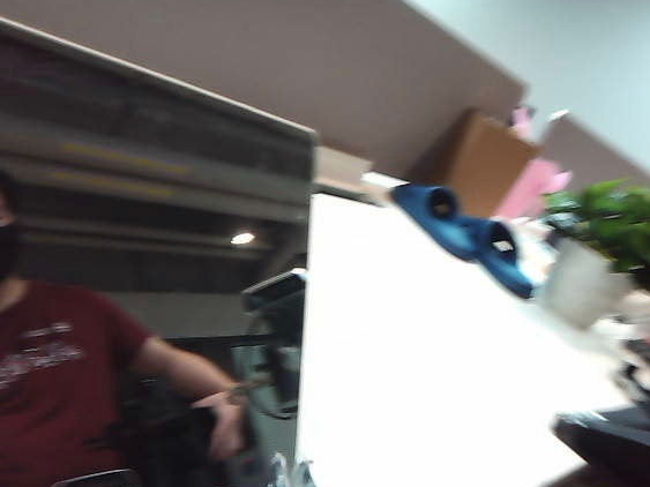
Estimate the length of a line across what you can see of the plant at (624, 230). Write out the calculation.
Physical size ≈ 13.3 cm
Endpoints: (607, 260), (649, 190)
Apparent size = √((649 − 607)² + (260 − 190)²) = 82 px
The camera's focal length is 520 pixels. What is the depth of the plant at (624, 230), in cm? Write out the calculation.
Distance = focal length × physical size ÷ apparent size = 520 × 13.3 ÷ 82 = 84.3 cm
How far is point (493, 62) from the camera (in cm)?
110.2
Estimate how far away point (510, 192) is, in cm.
120.7
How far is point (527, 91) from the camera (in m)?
1.218
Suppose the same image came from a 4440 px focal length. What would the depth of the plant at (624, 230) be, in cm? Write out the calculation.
Distance = focal length × physical size ÷ apparent size = 4440 × 13.3 ÷ 82 = 720.1 cm
